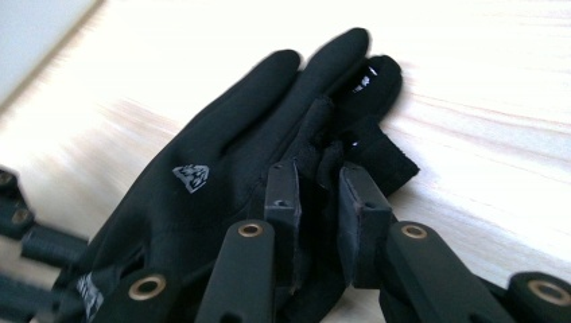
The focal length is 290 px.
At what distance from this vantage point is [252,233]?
6.8cm

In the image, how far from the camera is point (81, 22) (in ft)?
1.128

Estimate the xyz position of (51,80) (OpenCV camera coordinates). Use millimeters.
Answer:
(-251, -88, 312)

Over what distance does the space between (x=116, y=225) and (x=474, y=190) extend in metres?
0.152

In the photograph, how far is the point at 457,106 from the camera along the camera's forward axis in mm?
134

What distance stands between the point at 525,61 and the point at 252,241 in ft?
0.486

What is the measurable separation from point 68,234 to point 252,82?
0.385ft

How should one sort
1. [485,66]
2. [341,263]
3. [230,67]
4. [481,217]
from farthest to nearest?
[230,67], [485,66], [481,217], [341,263]

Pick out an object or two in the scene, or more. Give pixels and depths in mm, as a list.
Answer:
- black glove [222,155]: 145 mm

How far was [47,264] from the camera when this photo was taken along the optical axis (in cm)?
13.2

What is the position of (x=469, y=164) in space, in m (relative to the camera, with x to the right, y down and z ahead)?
(0.077, 0.001, 0.121)

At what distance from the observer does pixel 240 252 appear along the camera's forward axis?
2.42 inches

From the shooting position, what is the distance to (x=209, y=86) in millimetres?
207

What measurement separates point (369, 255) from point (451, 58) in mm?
122

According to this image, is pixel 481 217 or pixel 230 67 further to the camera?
pixel 230 67

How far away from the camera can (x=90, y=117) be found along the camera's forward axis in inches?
9.79

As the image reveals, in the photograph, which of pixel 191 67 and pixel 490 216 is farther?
pixel 191 67

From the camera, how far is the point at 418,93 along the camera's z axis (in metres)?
0.144
